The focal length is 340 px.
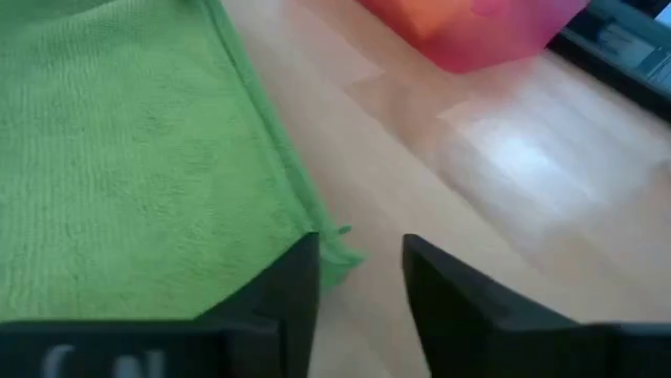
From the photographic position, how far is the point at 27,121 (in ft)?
0.452

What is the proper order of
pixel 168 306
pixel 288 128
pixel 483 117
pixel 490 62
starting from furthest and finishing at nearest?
1. pixel 490 62
2. pixel 483 117
3. pixel 288 128
4. pixel 168 306

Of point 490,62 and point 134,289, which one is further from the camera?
point 490,62

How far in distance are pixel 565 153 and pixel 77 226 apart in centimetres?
27.1

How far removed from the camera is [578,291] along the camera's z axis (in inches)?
6.03

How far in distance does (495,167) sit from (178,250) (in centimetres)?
17.2

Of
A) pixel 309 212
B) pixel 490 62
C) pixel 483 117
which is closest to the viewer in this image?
pixel 309 212

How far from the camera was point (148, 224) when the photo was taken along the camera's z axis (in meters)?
0.123

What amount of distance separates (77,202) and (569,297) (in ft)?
0.670

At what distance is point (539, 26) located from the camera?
0.279 meters

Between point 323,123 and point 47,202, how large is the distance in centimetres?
12.3

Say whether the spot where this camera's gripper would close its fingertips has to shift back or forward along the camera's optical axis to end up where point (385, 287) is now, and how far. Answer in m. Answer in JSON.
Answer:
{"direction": "forward", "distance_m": 0.022}

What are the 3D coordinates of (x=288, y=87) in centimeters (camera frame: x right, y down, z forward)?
(-3.0, -6.0, 20.1)

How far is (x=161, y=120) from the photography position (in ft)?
0.511

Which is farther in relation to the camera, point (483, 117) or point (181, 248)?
point (483, 117)

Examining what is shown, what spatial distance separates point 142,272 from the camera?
112 mm

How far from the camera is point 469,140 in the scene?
0.211 meters

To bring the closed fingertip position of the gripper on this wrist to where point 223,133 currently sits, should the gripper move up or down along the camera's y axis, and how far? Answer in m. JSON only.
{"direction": "up", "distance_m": 0.044}

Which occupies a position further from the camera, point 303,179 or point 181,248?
point 303,179

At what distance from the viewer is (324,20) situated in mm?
272

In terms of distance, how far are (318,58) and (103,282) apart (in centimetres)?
18.1

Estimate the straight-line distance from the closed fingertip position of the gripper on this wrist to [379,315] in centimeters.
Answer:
3.1

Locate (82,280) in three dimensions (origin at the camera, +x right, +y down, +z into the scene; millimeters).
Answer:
(-81, 29, 106)

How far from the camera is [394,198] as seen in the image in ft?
0.535

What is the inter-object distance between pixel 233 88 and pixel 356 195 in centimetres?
9.0

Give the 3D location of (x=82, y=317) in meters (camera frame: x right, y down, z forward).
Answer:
(-0.076, 0.038, 0.099)

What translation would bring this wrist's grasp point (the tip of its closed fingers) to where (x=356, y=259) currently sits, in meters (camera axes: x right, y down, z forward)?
(-0.003, 0.010, 0.026)
